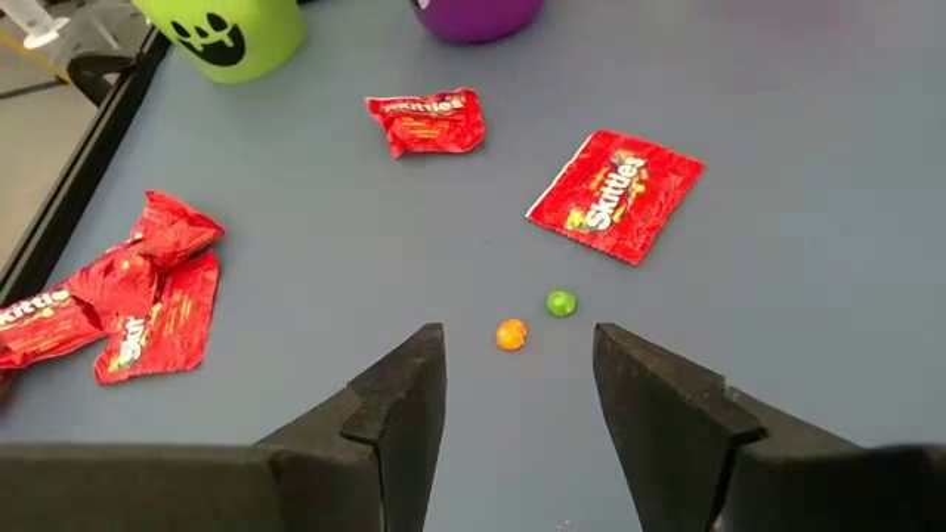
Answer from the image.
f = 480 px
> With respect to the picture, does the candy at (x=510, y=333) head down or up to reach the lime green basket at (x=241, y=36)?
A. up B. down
A.
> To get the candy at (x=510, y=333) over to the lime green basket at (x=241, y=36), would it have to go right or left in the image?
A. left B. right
A.
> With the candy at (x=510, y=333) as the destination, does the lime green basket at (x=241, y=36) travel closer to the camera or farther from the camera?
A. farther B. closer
B.
